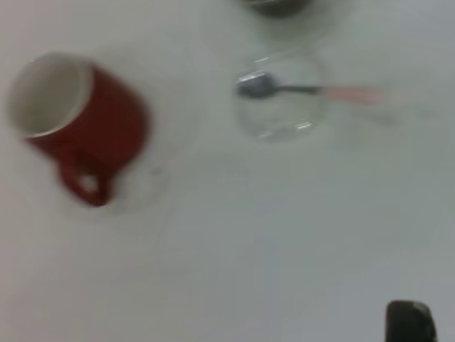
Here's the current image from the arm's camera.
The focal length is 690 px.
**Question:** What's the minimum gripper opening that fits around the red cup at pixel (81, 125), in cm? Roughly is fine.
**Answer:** Around 11 centimeters, I'd say.

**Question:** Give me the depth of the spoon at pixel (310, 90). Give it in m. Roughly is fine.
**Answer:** Roughly 0.57 meters from the viewpoint.

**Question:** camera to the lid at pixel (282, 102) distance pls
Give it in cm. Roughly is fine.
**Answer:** About 58 centimeters.

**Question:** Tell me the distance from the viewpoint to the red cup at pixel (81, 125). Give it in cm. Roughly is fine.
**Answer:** That's 54 centimeters.

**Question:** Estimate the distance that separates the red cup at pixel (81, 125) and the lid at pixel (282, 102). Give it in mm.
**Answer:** It comes to 160 millimeters.

